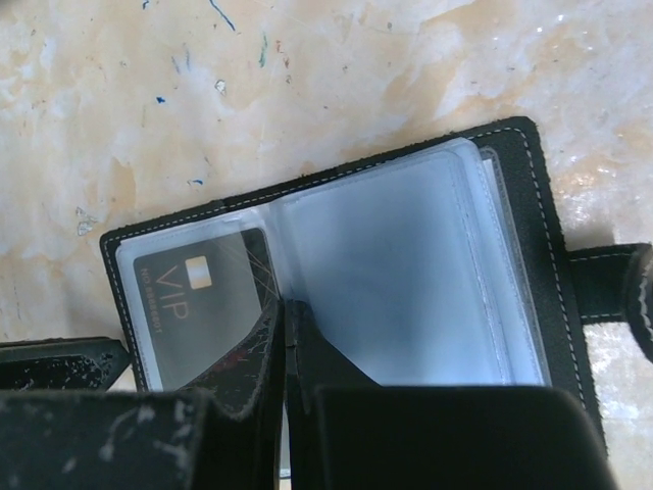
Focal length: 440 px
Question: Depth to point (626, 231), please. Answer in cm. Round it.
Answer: I'd say 13 centimetres.

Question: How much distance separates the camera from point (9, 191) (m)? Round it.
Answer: Looks like 0.19 metres.

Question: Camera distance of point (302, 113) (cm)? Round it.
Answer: 15 centimetres or so.

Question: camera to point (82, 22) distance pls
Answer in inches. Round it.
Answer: The camera is 7 inches from point (82, 22).

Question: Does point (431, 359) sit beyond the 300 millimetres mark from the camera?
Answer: no

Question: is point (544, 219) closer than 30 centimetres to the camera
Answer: yes

